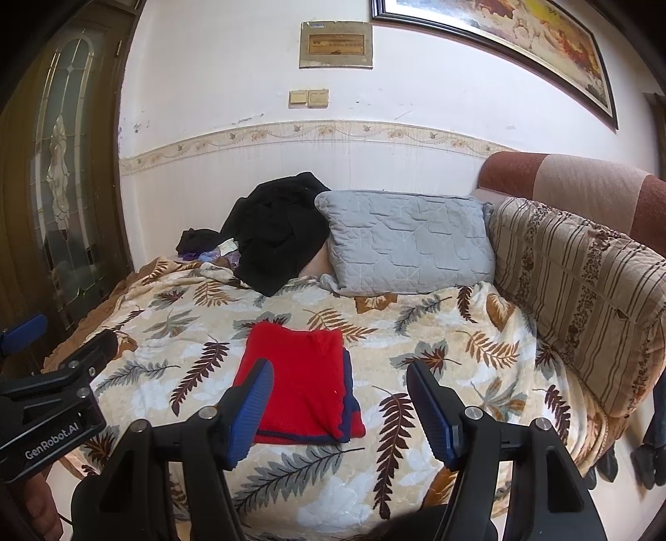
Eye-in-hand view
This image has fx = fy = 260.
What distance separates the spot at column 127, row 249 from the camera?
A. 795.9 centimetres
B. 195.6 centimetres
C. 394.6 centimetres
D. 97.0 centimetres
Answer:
D
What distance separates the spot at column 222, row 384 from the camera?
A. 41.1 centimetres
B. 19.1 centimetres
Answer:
A
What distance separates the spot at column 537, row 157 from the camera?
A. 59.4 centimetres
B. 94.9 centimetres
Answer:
A
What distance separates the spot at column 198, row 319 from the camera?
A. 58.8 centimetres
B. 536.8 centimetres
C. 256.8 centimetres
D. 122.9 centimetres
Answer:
A
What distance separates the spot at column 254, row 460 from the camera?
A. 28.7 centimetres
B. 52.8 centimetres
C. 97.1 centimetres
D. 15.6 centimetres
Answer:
A
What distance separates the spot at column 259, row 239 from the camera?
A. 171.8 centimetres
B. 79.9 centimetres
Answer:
B
